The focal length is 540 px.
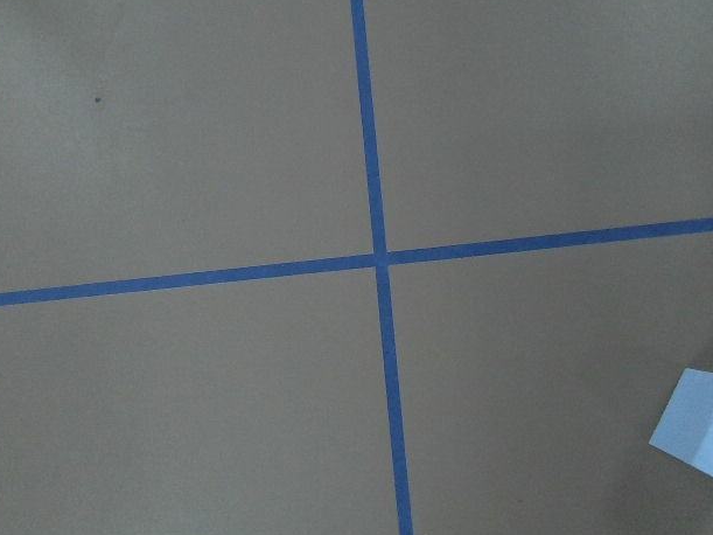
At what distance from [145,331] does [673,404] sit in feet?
1.297

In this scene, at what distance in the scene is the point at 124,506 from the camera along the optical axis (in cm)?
41.9

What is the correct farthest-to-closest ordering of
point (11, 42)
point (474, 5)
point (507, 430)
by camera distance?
point (11, 42)
point (474, 5)
point (507, 430)

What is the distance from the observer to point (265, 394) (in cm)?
41.6

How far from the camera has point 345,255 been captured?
41.9 centimetres

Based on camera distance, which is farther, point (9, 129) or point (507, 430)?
point (9, 129)

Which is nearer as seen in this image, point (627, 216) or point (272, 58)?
point (627, 216)

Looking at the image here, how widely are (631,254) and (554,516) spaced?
200 mm

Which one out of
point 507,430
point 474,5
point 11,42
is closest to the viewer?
point 507,430

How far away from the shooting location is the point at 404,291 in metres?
0.413

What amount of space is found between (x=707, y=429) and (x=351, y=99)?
1.093 ft

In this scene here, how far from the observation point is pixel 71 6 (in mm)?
454

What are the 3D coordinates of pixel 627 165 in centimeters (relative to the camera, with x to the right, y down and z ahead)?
(20.3, -7.7, 40.6)

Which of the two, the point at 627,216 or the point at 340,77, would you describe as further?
the point at 340,77

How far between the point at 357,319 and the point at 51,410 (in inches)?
9.99

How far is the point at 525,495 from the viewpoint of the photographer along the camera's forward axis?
15.51 inches

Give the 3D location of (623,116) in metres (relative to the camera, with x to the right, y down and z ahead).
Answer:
(0.202, -0.115, 0.409)

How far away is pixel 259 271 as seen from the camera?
423mm

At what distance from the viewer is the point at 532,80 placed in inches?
16.42

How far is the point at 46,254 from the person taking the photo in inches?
17.29

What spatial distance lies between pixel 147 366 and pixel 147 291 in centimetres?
5.9

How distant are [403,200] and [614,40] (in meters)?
0.203

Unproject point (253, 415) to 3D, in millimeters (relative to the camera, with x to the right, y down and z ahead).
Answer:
(-79, 113, 415)
